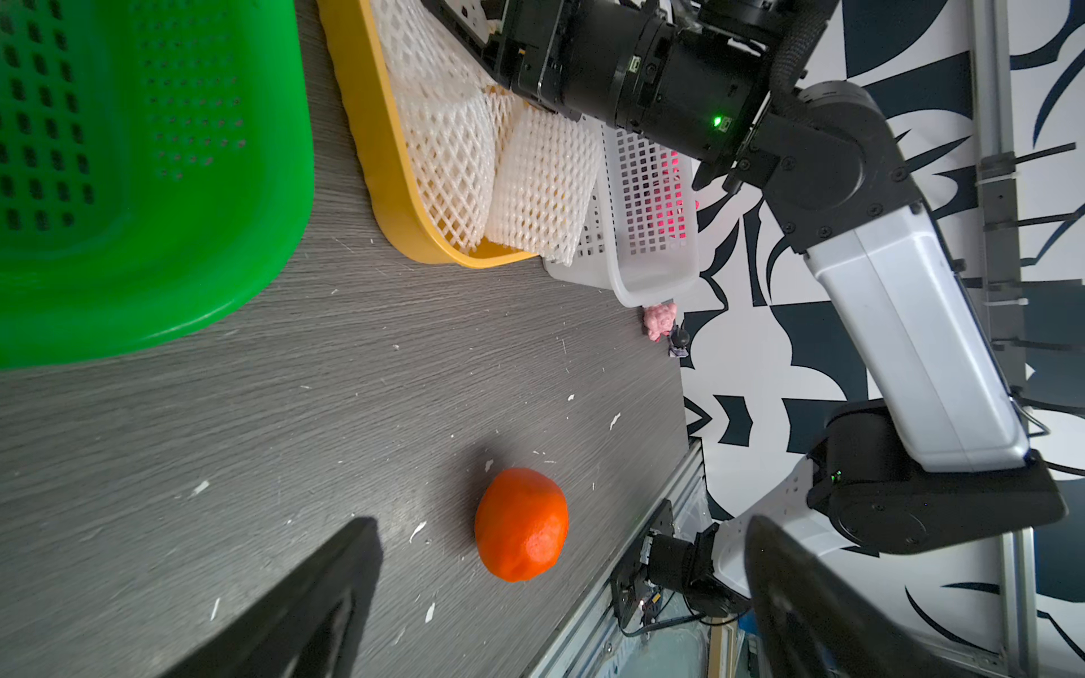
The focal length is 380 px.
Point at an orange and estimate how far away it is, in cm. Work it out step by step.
Position in the image: (521, 516)
Endpoints: (477, 509), (564, 542)
Size in the image = √((564 − 477)² + (542 − 509)²) = 93 px
Real size ≈ 7.1 cm
Distance from the camera = focal length × real size ÷ size in the image = 380 × 7.1 ÷ 93 = 29.0 cm
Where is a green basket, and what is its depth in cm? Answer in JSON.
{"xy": [156, 137], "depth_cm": 16.5}
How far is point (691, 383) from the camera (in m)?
0.801
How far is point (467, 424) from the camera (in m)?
0.319
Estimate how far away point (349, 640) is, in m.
0.084
